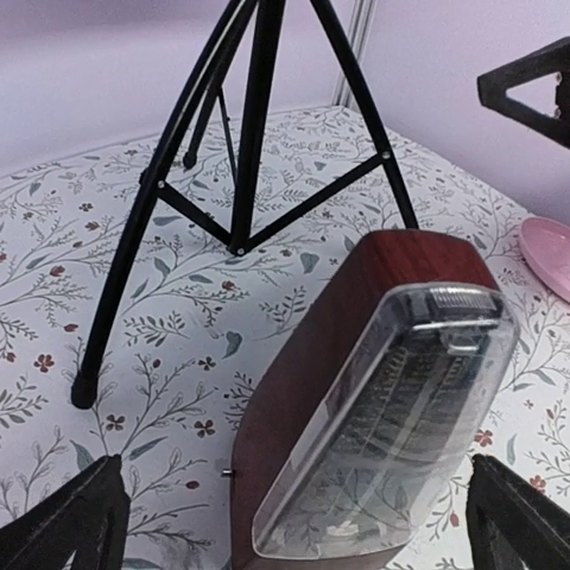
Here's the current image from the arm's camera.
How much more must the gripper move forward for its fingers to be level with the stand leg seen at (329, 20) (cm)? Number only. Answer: 23.5
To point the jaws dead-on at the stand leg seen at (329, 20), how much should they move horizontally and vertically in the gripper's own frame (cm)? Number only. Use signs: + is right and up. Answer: 2.2, 14.6
